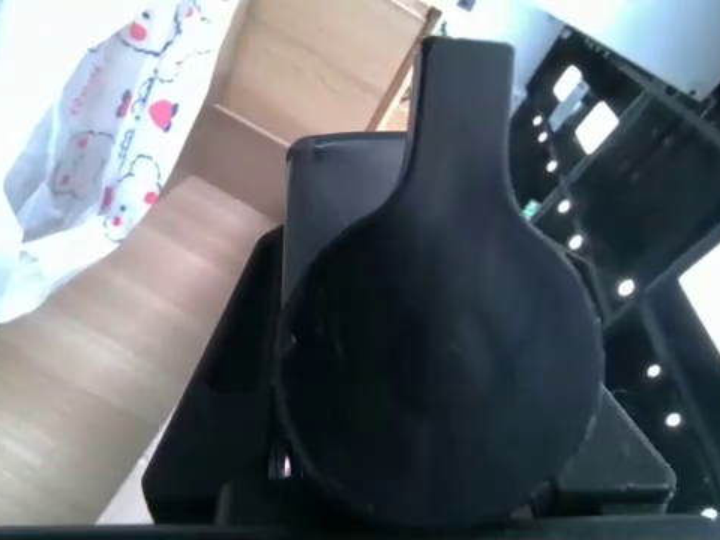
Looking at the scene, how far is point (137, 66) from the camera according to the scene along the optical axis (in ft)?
1.474

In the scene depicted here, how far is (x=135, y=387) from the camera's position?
0.550m

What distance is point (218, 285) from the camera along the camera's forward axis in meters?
0.724

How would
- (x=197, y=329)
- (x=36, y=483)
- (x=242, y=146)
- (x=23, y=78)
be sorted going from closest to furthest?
(x=23, y=78), (x=36, y=483), (x=197, y=329), (x=242, y=146)

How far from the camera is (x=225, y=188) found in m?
0.872

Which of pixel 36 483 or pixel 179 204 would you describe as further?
pixel 179 204

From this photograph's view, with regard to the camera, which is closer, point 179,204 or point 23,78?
point 23,78

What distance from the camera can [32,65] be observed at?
310 mm

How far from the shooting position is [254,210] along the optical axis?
88.7 cm

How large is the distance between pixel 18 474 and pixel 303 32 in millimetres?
674

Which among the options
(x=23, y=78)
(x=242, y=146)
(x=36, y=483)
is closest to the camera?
(x=23, y=78)

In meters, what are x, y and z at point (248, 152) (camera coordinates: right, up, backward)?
(-0.191, 0.202, -0.828)

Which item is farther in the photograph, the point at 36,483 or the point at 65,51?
the point at 36,483

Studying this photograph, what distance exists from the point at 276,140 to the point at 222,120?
0.096 meters

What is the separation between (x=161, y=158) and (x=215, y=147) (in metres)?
0.382

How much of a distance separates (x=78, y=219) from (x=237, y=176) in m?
0.414

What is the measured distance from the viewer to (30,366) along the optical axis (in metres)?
0.498

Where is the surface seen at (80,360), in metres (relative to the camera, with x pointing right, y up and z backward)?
(-0.315, -0.102, -0.532)

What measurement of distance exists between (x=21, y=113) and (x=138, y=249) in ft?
1.264

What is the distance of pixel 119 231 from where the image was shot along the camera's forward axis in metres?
0.474

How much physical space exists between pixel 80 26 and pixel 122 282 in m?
0.390

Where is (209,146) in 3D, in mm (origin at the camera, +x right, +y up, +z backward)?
(-260, 214, -833)

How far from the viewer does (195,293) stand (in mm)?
692
